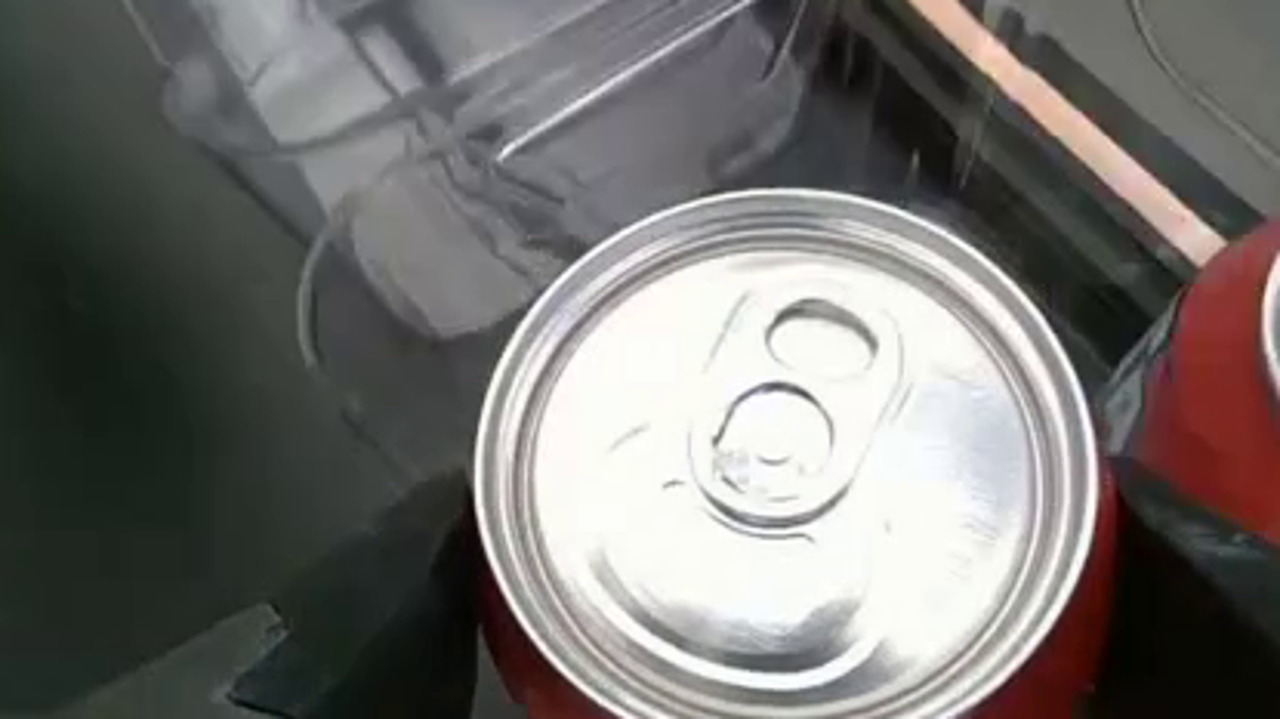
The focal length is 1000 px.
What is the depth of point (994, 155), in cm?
27.9
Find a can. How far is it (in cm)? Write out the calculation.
Pixel: (794, 498)
Opposite edges: (482, 548), (1109, 500)
Size in pixels = √((1109 − 482)² + (548 − 500)²) = 629 px
Actual size ≈ 5.4 cm
Distance = focal length × actual size ÷ size in pixels = 1000 × 5.4 ÷ 629 = 8.6 cm
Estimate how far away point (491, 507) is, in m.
0.09
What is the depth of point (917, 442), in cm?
8.9
